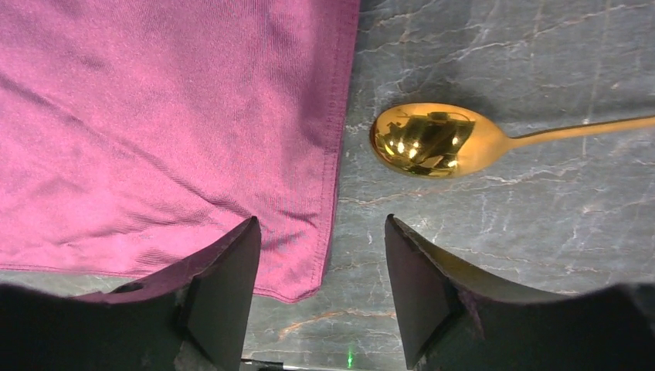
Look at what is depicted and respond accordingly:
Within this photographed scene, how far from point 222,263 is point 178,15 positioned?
0.303 feet

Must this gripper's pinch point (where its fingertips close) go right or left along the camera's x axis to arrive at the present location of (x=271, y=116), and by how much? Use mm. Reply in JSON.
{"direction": "left", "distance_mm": 22}

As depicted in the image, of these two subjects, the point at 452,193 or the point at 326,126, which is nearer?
the point at 326,126

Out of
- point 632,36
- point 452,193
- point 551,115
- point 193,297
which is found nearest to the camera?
point 193,297

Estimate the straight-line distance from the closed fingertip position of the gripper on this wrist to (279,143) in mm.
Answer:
43

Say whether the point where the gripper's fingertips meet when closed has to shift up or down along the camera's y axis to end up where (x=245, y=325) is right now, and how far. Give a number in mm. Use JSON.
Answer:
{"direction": "down", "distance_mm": 34}

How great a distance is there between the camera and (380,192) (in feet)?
0.58

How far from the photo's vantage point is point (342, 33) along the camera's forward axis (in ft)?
0.39

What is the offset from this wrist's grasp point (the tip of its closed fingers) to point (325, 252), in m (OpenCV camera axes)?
(0.001, 0.024, 0.059)

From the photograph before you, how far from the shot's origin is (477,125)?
0.429ft

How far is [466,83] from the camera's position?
13.4 cm

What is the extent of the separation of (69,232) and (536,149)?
27.0cm

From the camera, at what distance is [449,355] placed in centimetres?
7.3

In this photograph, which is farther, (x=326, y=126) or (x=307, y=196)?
(x=307, y=196)

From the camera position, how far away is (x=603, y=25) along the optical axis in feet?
0.39

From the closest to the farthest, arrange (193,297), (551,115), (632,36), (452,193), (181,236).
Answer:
(193,297), (632,36), (551,115), (452,193), (181,236)

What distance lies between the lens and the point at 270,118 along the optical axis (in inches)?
5.86

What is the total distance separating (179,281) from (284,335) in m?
0.24

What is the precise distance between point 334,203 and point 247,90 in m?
0.07

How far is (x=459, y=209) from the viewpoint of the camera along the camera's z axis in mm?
182

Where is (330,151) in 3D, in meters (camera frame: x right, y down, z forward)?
(0.002, -0.016, 0.155)

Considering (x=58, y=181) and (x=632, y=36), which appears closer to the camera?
(x=632, y=36)

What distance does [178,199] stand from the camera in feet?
0.61

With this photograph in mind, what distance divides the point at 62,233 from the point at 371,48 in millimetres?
218

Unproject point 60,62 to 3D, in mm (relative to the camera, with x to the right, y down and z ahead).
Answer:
(-108, -51, 135)

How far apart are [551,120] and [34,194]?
10.58 inches

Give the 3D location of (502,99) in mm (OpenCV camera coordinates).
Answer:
(73, -36, 138)
